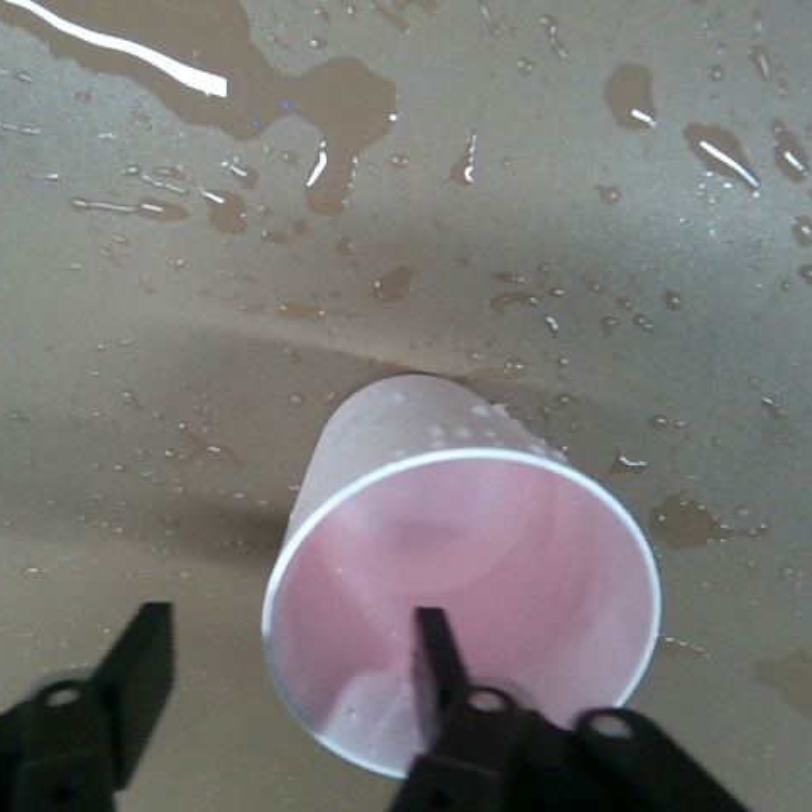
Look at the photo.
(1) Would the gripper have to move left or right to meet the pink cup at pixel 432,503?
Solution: Right, that's it.
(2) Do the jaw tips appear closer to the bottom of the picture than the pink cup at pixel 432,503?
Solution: Yes.
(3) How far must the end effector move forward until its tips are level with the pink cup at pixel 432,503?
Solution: Around 4.7 centimeters forward.
